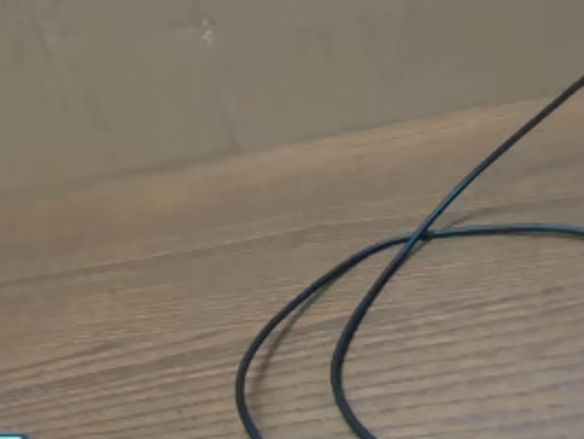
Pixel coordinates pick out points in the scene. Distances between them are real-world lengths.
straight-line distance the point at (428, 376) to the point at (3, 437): 0.227 m.
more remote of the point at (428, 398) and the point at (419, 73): The point at (419, 73).
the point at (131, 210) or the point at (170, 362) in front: The point at (170, 362).
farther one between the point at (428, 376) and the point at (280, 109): The point at (280, 109).
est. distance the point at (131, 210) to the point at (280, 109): 0.159 m.
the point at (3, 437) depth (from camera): 0.389 m.
